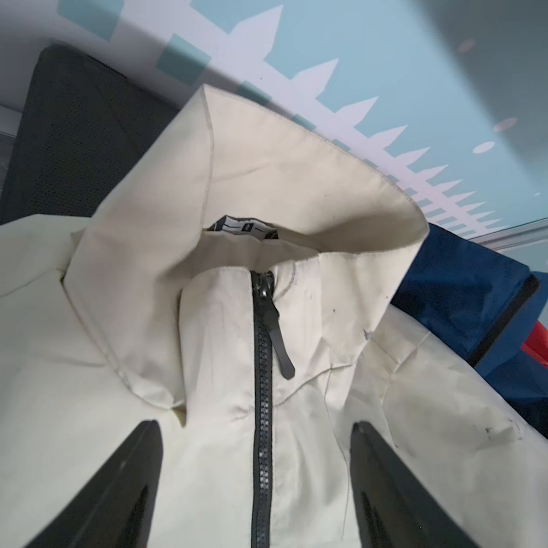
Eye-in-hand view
Q: How far forward until the jaws are level with the collar seen at (238,157)? Roughly is fine.
A: 13 cm
Q: How much farther forward along the approach axis is the zip seen at (261,427) than the fingertips? Roughly is fine.
A: 5 cm
Q: Estimate how far the collar seen at (238,157) sits to the left or right of the gripper tips. Roughly is fine.
A: left 1 cm
Q: Is the gripper's aim off the zip seen at (261,427) by no more than 3 cm? Answer yes or no.
A: no
